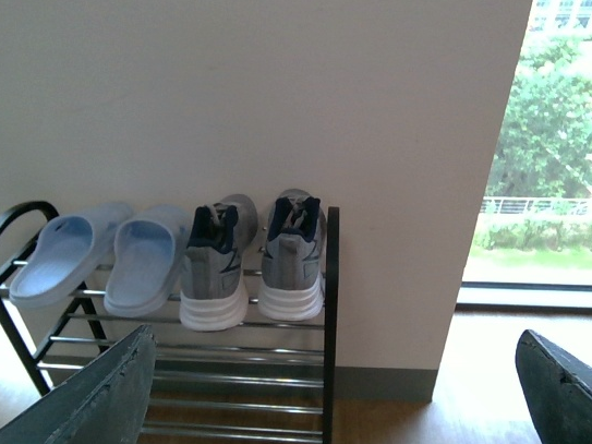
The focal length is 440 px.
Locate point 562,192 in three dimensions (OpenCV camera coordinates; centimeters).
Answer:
(68.5, -7.6, 110.6)

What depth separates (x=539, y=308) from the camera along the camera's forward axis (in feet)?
4.049

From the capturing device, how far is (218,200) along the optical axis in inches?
24.57

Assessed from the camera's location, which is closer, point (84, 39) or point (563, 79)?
point (84, 39)

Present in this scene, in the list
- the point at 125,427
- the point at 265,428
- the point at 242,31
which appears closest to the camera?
the point at 125,427

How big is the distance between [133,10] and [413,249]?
48.7 cm

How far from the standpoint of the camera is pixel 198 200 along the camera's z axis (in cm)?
62.6

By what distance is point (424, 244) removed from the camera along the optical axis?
65.2 centimetres

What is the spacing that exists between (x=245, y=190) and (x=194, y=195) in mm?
75

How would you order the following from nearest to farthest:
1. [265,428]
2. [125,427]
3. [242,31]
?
[125,427] < [242,31] < [265,428]

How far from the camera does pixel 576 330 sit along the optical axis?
117.9 centimetres

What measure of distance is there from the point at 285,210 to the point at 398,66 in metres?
0.221

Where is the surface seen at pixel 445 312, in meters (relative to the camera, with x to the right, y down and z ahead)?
(0.255, 0.155, 0.730)

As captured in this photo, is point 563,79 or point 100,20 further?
point 563,79

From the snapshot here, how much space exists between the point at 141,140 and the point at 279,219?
22.6 centimetres

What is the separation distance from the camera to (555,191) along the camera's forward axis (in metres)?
1.105

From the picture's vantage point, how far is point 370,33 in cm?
51.2

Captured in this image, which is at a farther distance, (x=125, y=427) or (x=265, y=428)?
(x=265, y=428)

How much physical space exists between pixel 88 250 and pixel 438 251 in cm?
49.4

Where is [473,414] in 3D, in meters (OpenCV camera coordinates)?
(0.397, 0.429, 0.940)

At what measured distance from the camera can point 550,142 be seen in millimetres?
1027

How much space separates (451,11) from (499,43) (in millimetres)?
69

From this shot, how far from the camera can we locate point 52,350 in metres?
0.857
